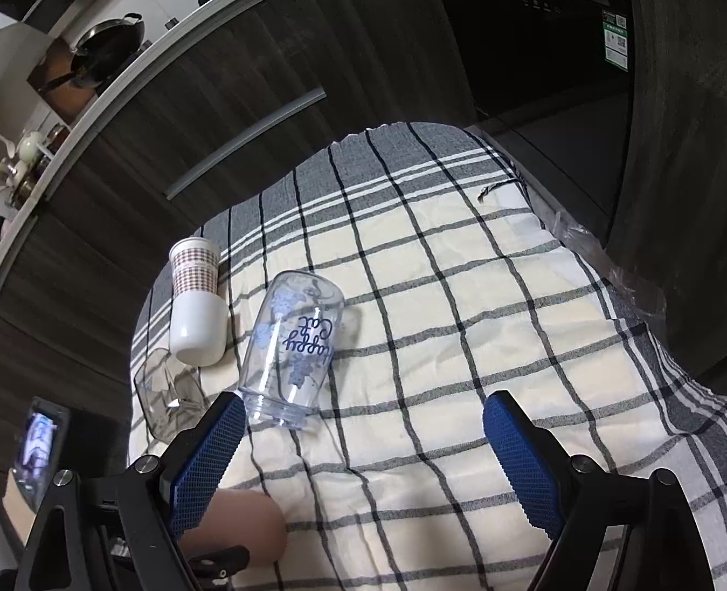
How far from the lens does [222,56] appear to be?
62.5cm

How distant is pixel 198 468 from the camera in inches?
2.90

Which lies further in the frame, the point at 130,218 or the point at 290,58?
the point at 130,218

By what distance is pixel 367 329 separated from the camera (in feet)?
0.951

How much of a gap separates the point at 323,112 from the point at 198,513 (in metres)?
0.966

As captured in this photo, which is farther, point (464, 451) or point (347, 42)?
point (347, 42)

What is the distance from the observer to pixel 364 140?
0.441 meters

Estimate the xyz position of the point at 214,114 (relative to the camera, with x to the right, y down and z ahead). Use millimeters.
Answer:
(-407, -499, 748)

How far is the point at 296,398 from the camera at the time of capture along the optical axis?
233mm

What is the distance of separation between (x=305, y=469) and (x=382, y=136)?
0.417 metres

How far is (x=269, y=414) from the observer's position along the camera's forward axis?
0.228m

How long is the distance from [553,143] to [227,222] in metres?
0.672

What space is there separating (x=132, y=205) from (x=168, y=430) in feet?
3.037

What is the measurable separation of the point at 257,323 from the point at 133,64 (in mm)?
833

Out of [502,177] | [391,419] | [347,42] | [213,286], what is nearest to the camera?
[391,419]

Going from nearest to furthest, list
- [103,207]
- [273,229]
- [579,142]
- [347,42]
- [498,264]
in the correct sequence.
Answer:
[498,264] < [273,229] < [579,142] < [347,42] < [103,207]

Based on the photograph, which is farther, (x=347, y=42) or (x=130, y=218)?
(x=130, y=218)

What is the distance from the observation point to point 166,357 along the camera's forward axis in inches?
12.59

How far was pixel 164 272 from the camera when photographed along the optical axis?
0.507m

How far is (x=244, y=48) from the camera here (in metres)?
0.626

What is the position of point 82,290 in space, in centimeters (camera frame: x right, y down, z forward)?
(-94.0, -2.6, 81.7)

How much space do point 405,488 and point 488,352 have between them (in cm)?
11.7

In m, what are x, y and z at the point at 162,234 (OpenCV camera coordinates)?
(-0.698, -0.217, 0.989)
